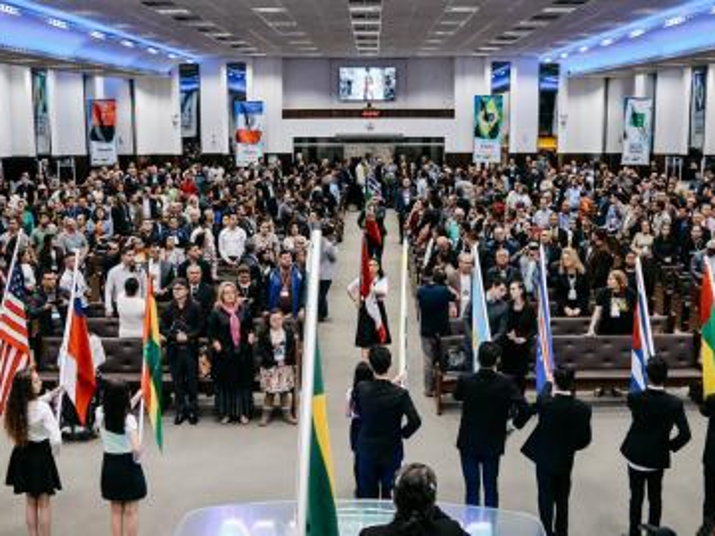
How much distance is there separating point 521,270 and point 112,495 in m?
7.17

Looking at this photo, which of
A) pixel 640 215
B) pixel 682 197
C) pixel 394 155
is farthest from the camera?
pixel 394 155

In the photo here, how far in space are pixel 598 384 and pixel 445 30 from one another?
16870 mm

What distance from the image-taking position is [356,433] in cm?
742

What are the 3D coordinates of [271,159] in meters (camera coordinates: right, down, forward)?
(-3.10, -3.89, 35.42)

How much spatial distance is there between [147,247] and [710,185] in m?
15.3

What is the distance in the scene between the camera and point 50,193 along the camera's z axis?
23048 millimetres

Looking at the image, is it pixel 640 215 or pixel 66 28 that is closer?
pixel 640 215

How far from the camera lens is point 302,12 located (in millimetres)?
20592

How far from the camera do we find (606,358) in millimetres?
10679

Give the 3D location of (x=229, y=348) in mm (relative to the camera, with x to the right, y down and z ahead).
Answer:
(-1279, 804, 9858)

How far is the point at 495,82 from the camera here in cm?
3665

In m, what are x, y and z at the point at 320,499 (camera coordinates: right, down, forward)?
(-0.15, 0.94, 4.00)

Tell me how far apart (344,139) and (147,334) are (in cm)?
3211

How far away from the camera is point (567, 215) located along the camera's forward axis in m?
17.3

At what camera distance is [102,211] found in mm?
17679

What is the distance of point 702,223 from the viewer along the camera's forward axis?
15.2 meters

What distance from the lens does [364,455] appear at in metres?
6.83

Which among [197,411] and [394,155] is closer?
[197,411]

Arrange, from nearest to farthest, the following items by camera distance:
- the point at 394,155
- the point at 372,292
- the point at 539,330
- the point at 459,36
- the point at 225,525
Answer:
the point at 225,525, the point at 539,330, the point at 372,292, the point at 459,36, the point at 394,155

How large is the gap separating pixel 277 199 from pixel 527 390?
1145 cm

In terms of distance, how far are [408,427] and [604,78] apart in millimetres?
36983

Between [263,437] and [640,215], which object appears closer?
[263,437]
